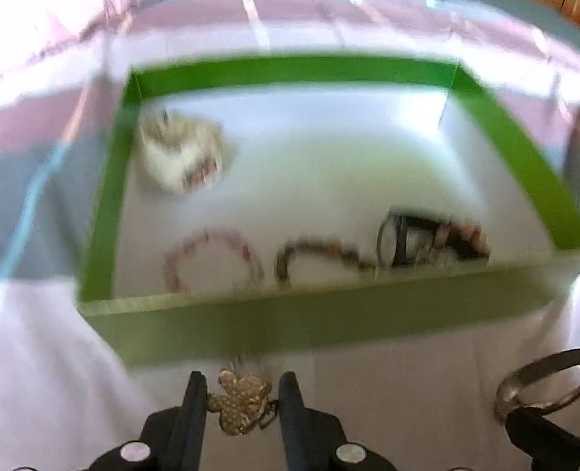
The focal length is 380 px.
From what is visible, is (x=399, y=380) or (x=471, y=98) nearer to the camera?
(x=399, y=380)

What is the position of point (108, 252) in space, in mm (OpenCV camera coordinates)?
(-91, 7, 174)

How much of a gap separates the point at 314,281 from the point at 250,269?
4.0 cm

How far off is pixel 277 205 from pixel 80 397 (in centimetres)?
17.9

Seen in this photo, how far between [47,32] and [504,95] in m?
0.661

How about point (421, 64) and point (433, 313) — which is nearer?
point (433, 313)

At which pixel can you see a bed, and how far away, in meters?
(9, 387), 0.166 meters

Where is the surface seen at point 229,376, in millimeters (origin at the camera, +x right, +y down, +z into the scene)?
(-20, 49, 121)

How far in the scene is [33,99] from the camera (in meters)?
0.368

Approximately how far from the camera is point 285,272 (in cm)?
22.7

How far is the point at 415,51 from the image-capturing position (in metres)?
0.463

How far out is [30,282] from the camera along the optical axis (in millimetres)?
213

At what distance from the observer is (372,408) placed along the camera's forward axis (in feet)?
0.593

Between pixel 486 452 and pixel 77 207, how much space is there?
0.325 metres

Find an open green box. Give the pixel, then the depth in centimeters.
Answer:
(319, 320), 16.6 centimeters

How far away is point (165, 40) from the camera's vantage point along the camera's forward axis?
0.452 meters

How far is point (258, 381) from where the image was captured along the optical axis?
122 mm

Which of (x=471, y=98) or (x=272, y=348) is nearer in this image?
(x=272, y=348)

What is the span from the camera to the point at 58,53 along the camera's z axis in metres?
0.453
